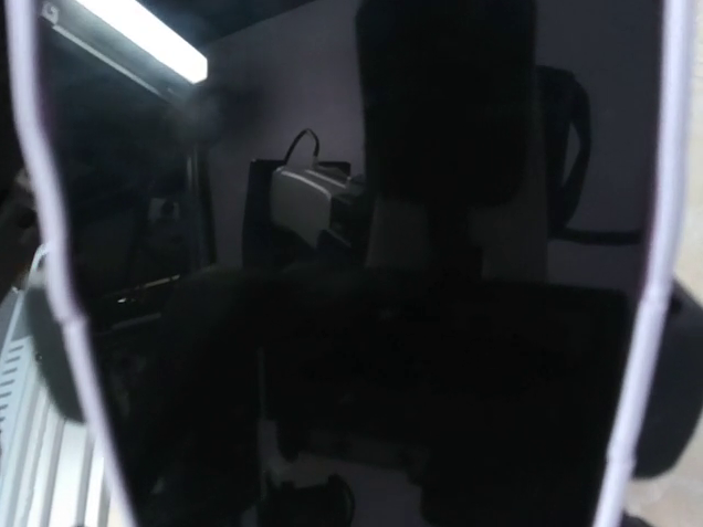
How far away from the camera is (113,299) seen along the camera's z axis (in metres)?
0.072

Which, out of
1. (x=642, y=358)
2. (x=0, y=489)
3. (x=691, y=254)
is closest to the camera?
(x=642, y=358)

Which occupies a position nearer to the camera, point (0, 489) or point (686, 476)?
point (686, 476)

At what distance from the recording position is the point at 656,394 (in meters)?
0.064

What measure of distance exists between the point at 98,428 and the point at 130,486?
0.012 m

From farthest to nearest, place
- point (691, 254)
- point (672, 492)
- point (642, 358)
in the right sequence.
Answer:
point (691, 254) → point (672, 492) → point (642, 358)

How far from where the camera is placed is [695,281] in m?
0.287

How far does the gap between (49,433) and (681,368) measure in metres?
0.401

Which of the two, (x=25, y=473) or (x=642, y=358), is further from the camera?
(x=25, y=473)

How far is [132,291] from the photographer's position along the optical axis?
2.87 inches

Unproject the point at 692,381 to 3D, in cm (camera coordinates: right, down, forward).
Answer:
(4.2, 1.4, 6.2)

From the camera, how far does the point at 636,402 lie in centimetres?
6.4

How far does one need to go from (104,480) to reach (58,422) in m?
0.063

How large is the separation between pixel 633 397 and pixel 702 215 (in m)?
0.307

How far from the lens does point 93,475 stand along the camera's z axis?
32.7cm

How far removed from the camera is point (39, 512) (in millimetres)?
319

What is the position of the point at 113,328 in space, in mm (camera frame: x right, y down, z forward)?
(-32, 9, 73)

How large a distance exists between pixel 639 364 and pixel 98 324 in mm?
70

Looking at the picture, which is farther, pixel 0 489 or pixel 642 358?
pixel 0 489

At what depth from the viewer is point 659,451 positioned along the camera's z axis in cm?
6.6

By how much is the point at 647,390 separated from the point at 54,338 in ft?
0.254

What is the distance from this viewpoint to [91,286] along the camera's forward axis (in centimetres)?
7.0

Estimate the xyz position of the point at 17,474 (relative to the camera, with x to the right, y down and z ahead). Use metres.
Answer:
(-0.229, 0.145, 0.339)
